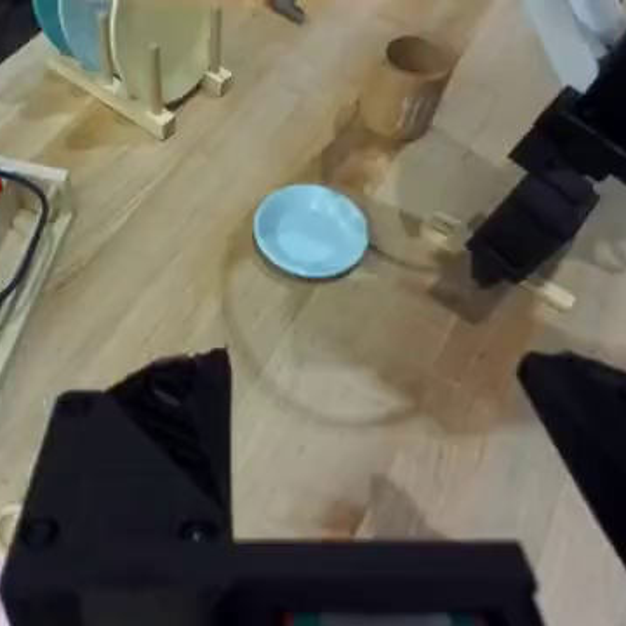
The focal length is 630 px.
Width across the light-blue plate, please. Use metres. 0.080 m
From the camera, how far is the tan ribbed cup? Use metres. 0.453 m
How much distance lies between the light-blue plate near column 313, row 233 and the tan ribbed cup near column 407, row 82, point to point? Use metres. 0.130 m
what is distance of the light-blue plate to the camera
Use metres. 0.441 m
